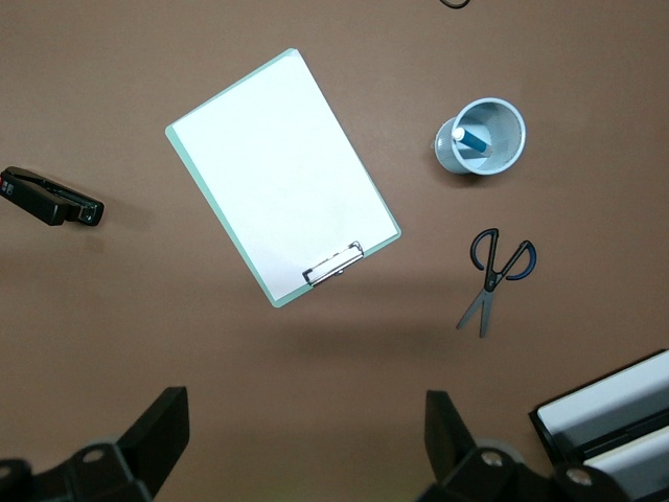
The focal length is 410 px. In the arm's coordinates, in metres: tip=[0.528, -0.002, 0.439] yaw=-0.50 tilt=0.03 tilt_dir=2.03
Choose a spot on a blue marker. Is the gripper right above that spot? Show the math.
Blue marker: pixel (461, 135)
Where the gripper would land: (334, 264)
Error right in the picture ≈ 0.152 m
Error up in the picture ≈ 0.163 m
Picture right, in the arm's axes = (cos(yaw), sin(yaw)) = (cos(-0.50), sin(-0.50)) = (0.878, -0.479)
Picture up, in the arm's axes = (-sin(yaw), cos(yaw)) = (0.479, 0.878)
Move = error right * picture right + error up * picture up = 0.152 * (0.878, -0.479) + 0.163 * (0.479, 0.878) = (0.212, 0.070) m
Target = tip + move = (0.528, -0.002) + (0.212, 0.070) = (0.740, 0.068) m
Length of the move = sqrt(0.212^2 + 0.070^2) = 0.223 m
Lined up (within 0.02 m)? 0.223 >= 0.02, so no
